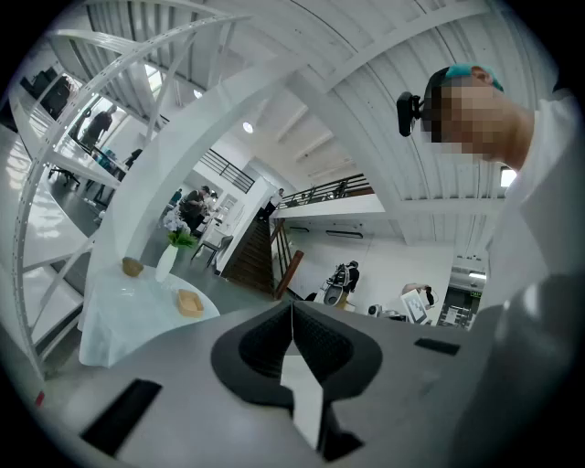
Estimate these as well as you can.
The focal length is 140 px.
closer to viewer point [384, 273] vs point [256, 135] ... point [384, 273]
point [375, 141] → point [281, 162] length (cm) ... 534
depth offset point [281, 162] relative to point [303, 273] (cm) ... 168
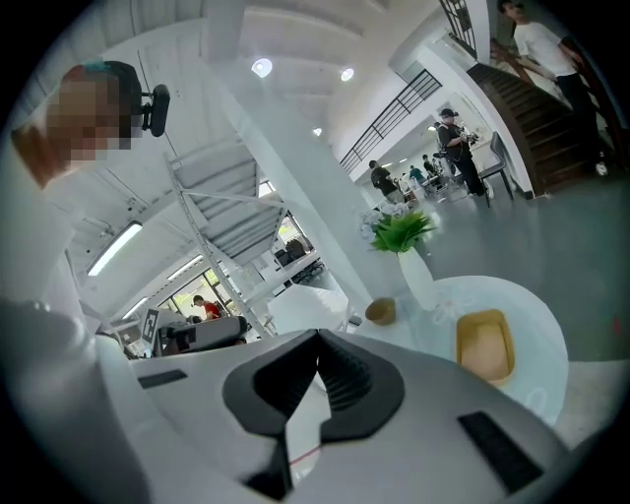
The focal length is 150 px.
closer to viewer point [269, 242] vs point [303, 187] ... point [303, 187]
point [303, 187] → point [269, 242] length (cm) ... 149
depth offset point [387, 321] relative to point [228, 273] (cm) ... -404
